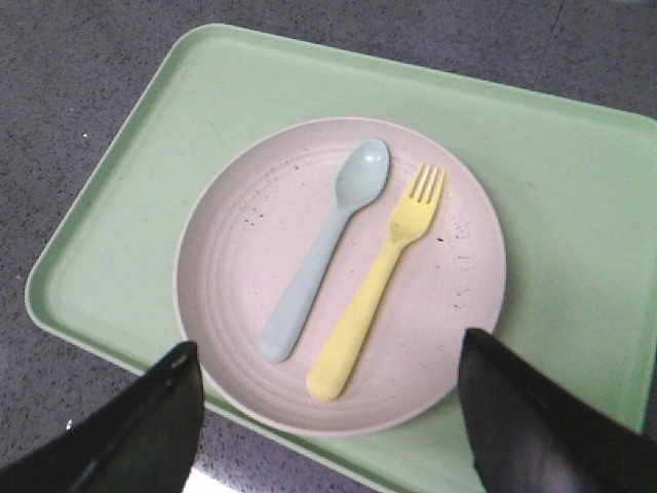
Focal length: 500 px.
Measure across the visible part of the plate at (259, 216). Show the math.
Physical size ≈ 20.0 cm
Edge pixels: (245, 412), (430, 139)
Apparent size = √((430 − 245)² + (412 − 139)²) = 330 px
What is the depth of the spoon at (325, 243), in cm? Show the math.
Physical size ≈ 16.2 cm
Edge pixels: (262, 355), (382, 142)
Apparent size = √((382 − 262)² + (355 − 142)²) = 244 px
Distance = focal length × physical size ÷ apparent size = 500 × 16.2 ÷ 244 = 33.2 cm
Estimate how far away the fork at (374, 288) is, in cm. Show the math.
Physical size ≈ 16.4 cm
Edge pixels: (316, 399), (438, 168)
Apparent size = √((438 − 316)² + (399 − 168)²) = 261 px
Distance = focal length × physical size ÷ apparent size = 500 × 16.4 ÷ 261 = 31.4 cm
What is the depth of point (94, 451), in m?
0.072
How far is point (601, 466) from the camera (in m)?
0.064
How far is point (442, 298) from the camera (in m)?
0.310
